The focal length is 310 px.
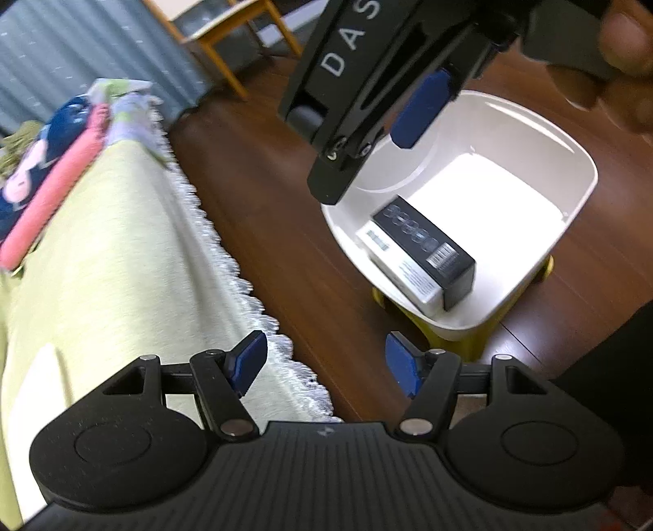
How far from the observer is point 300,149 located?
86.4 cm

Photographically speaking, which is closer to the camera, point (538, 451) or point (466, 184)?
point (538, 451)

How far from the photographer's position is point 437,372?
0.085 m

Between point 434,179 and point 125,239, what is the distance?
407 millimetres

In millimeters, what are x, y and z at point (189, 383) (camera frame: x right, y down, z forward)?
(-46, 38, 89)

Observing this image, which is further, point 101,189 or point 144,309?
point 101,189

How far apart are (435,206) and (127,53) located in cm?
172.6

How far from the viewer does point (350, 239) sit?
13.39 inches

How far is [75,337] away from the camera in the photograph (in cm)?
22.0

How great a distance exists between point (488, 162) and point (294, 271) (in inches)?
17.58

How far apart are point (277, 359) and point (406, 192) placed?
0.290 meters

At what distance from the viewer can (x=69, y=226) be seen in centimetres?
37.2

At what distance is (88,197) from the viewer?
15.71 inches

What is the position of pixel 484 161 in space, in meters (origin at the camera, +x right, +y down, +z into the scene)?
(0.227, -0.153, 0.392)

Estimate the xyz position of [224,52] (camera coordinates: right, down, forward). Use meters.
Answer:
(-0.591, -1.203, 1.352)

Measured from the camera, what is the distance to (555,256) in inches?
18.01

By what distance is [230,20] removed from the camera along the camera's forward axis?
92.9 cm

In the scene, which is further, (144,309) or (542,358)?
(542,358)

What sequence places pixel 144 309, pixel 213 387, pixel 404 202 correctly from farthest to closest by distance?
pixel 404 202 > pixel 144 309 > pixel 213 387

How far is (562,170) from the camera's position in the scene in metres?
0.262

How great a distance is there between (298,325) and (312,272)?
11.6 centimetres

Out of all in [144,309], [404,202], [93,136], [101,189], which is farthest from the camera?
[93,136]

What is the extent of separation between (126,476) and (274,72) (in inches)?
62.73
